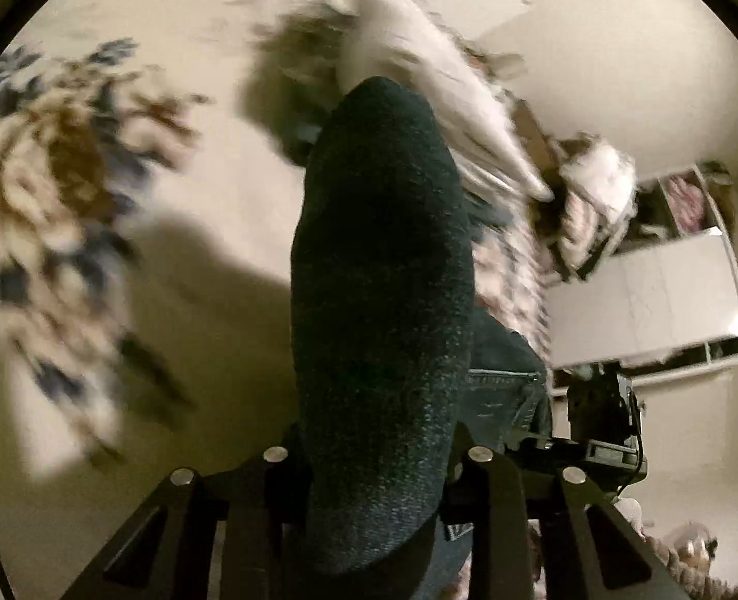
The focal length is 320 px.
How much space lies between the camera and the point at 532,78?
1387 mm

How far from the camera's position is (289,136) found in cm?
25.7

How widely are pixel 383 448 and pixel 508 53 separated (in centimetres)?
193.9

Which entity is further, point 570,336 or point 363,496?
point 570,336

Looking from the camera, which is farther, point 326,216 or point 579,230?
point 579,230

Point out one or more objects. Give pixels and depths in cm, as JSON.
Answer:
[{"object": "floral bedspread", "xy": [114, 193], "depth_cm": 14.2}]

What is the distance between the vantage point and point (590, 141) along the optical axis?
1288 millimetres

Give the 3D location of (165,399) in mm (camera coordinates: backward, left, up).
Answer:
(-150, 119, -57)

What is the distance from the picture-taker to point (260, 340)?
206mm

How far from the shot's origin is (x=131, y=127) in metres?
0.150

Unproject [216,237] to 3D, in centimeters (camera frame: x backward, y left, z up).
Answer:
(-19.6, 10.4, 4.3)

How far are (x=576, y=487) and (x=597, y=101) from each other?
7.961 feet

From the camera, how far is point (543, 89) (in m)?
1.438

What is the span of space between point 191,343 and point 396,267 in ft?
0.498

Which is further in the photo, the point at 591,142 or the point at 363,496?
the point at 591,142

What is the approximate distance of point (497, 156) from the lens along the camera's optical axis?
0.286 meters

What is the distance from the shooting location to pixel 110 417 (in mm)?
123

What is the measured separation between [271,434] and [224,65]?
0.323 metres
